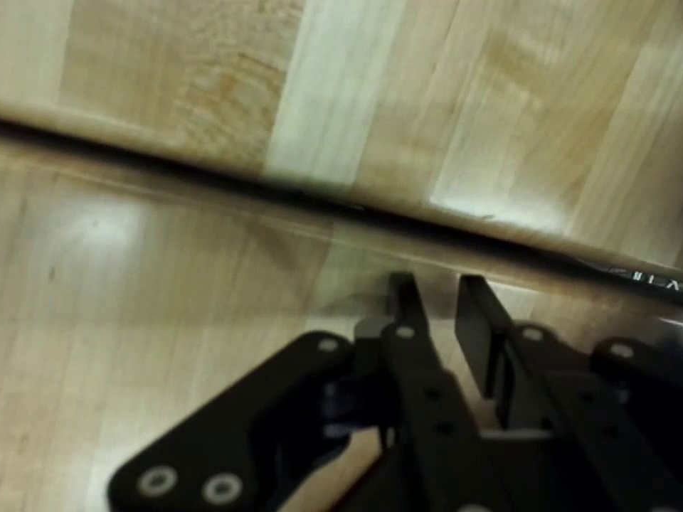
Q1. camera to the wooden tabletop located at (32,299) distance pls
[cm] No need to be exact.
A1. 14 centimetres

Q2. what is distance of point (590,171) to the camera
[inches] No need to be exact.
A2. 7 inches

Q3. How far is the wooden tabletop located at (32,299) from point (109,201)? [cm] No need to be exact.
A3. 3 centimetres

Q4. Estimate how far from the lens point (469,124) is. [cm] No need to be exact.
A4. 16 centimetres

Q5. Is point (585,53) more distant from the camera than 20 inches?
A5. no

